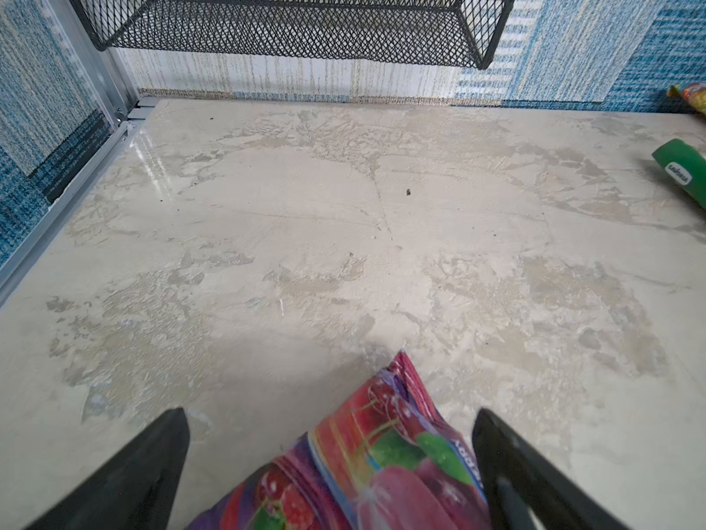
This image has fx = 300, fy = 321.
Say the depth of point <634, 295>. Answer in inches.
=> Maybe 8.8 inches.
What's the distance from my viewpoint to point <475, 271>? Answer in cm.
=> Point <475, 271> sits about 22.4 centimetres away.
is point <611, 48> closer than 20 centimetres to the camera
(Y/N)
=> N
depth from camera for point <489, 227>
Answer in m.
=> I'd estimate 0.251 metres.
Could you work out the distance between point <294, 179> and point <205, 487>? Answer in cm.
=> Around 21.7 centimetres.
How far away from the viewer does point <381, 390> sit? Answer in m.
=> Looks like 0.139 metres.
